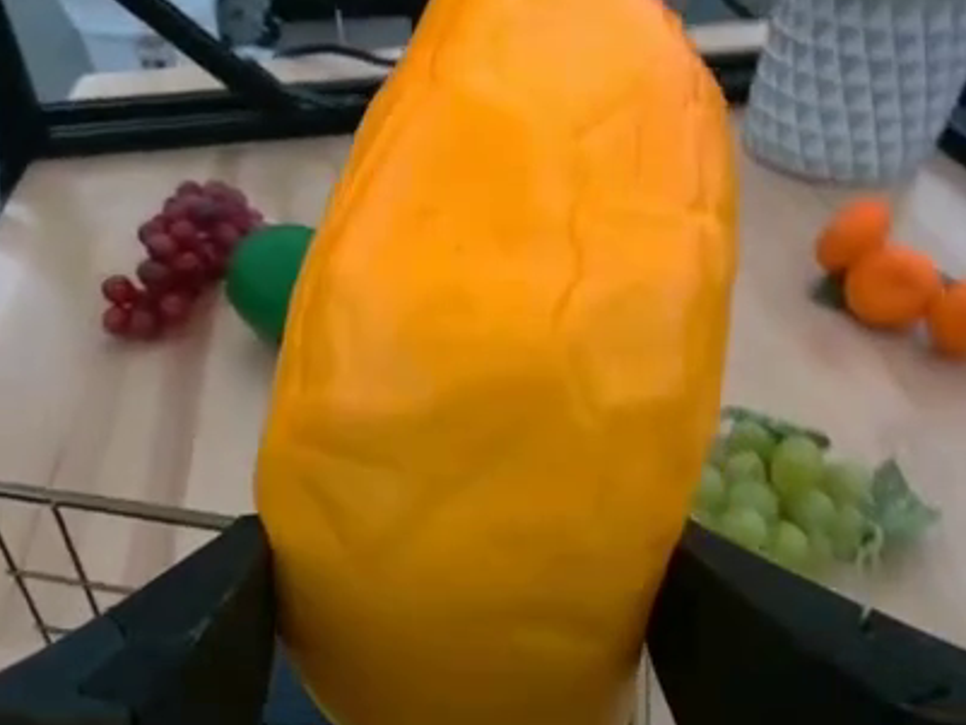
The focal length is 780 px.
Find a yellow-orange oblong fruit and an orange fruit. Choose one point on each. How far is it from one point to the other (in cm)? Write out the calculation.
Yellow-orange oblong fruit: at (499, 381), depth ≈ 7.9 cm
Orange fruit: at (890, 280), depth ≈ 42.2 cm
Difference in the image plane ≈ 27.7 cm
Depth difference = 42.2 − 7.9 = 34.3 cm
Total distance = √(difference in the image plane² + depth difference²) = √(27.7² + 34.3²) = 44.1 cm
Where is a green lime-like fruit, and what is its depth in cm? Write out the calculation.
Position in the image: (268, 251)
Edge pixels: (248, 323), (278, 224)
Apparent size = √((278 − 248)² + (323 − 224)²) = 103 px
Real size ≈ 5.8 cm
Distance from the camera = focal length × real size ÷ apparent size = 780 × 5.8 ÷ 103 = 43.9 cm
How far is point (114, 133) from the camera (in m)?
0.650
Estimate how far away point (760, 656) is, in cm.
7.4
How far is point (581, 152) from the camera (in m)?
0.081
